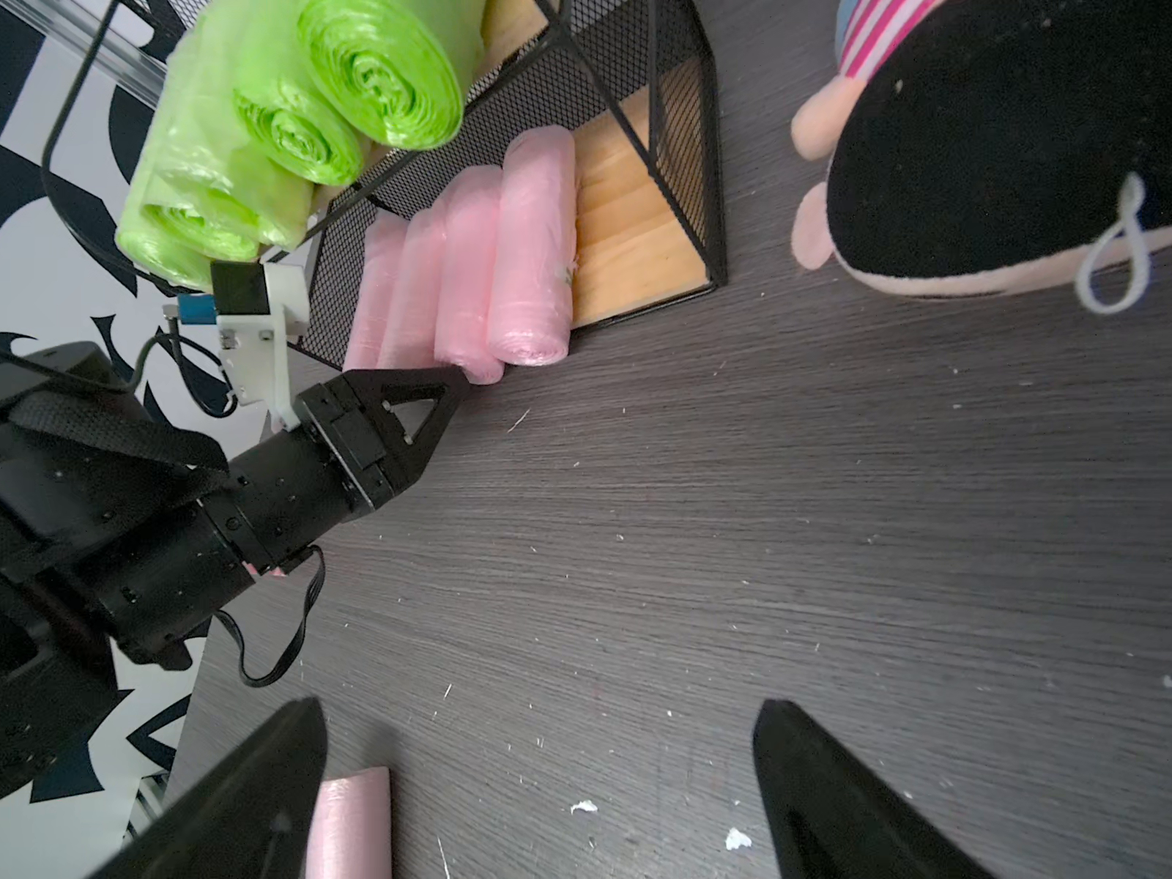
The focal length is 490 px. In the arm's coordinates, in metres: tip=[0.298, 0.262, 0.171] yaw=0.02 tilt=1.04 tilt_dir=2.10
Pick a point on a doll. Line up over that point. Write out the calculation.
Doll: pixel (1050, 137)
Where the gripper would land: (784, 691)
Error right in the picture ≈ 0.111 m
Error up in the picture ≈ 0.131 m
Picture right, in the arm's axes = (cos(yaw), sin(yaw)) = (cos(0.02), sin(0.02)) = (1.000, 0.020)
Picture up, in the arm's axes = (-sin(yaw), cos(yaw)) = (-0.020, 1.000)
Move = error right · picture right + error up · picture up = 0.111 · (1.000, 0.020) + 0.131 · (-0.020, 1.000) = (0.108, 0.133) m
New position = tip + move = (0.298, 0.262) + (0.108, 0.133) = (0.406, 0.395) m
Length of the move = √(0.108² + 0.133²) = 0.171 m
Lined up to begin with (within 0.02 m)? 0.171 ≥ 0.02, so no
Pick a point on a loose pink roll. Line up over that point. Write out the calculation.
Loose pink roll: pixel (349, 822)
Where the gripper would land: (784, 691)
Error right in the picture ≈ -0.251 m
Error up in the picture ≈ -0.076 m
Picture right, in the arm's axes = (cos(yaw), sin(yaw)) = (cos(0.02), sin(0.02)) = (1.000, 0.020)
Picture up, in the arm's axes = (-sin(yaw), cos(yaw)) = (-0.020, 1.000)
Move = error right · picture right + error up · picture up = -0.251 · (1.000, 0.020) + (-0.076) · (-0.020, 1.000) = (-0.249, -0.081) m
New position = tip + move = (0.298, 0.262) + (-0.249, -0.081) = (0.049, 0.181) m
Length of the move = √((-0.249)² + (-0.081)²) = 0.262 m
Lined up to begin with (within 0.02 m)? 0.262 ≥ 0.02, so no
